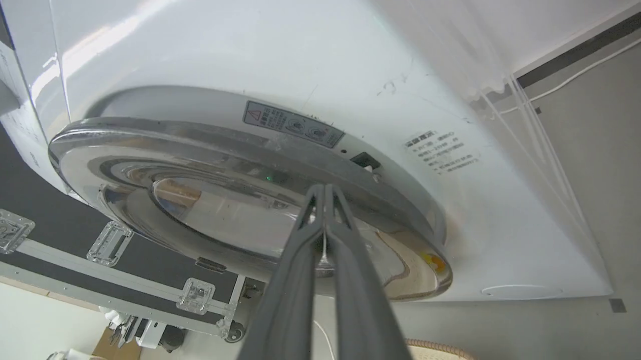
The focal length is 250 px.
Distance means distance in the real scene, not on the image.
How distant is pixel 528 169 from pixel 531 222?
74mm

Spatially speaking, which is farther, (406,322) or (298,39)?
(406,322)

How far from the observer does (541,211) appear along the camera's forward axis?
0.620ft

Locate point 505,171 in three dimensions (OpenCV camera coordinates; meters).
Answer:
(0.127, -0.004, 0.163)

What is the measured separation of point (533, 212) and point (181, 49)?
0.28 metres

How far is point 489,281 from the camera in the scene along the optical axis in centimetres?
35.4

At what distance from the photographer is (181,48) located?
14.5 centimetres

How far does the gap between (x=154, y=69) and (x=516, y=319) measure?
65.4cm

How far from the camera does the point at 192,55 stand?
147mm

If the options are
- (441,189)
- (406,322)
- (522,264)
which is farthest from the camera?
(406,322)

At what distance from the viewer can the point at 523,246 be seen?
241 millimetres

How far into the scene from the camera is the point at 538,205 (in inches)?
7.25

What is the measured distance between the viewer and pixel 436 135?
153mm

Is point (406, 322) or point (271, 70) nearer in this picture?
point (271, 70)

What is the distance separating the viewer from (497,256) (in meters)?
0.28

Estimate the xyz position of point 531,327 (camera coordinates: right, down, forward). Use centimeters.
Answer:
(38.4, 27.2, 42.1)

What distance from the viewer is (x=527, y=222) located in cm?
20.5

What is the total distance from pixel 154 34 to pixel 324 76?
0.339 feet

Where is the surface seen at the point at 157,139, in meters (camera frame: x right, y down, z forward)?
(-0.087, -0.021, 0.131)

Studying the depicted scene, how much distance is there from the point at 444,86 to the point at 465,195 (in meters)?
0.11

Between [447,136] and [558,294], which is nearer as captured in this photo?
[447,136]

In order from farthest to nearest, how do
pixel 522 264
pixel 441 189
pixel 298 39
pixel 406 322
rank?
pixel 406 322 > pixel 522 264 > pixel 441 189 > pixel 298 39

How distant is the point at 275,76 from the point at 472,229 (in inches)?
8.97
